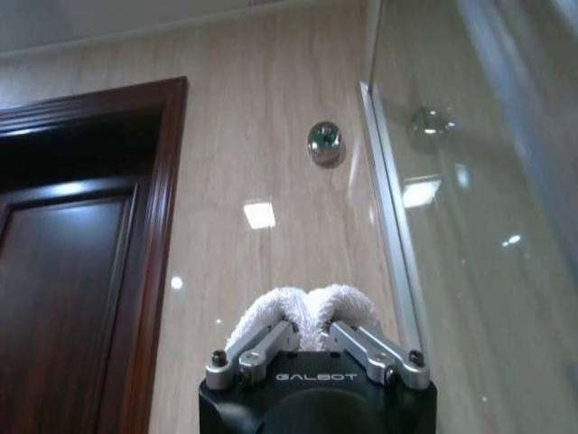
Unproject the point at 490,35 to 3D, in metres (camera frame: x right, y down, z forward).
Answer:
(0.195, -0.136, 0.285)

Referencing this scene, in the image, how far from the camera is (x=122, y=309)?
779 millimetres

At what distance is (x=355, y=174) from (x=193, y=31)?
0.691 meters

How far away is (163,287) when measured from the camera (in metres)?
0.673

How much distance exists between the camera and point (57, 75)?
3.310 ft

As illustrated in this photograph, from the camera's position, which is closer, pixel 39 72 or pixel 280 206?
pixel 280 206

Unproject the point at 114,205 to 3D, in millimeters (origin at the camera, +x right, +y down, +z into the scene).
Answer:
(-547, -37, 907)

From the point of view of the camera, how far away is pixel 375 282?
0.626 m

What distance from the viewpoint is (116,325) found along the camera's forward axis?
2.507 feet

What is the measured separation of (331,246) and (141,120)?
0.659m

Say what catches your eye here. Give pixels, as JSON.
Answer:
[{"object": "towel", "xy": [307, 312]}]

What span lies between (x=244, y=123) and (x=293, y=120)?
0.462ft

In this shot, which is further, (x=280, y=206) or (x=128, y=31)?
(x=128, y=31)

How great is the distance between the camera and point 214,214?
0.737 metres

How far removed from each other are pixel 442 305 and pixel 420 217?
0.470 feet

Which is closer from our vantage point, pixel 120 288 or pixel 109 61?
pixel 120 288

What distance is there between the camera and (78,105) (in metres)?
0.934

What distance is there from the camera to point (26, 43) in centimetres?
106.7
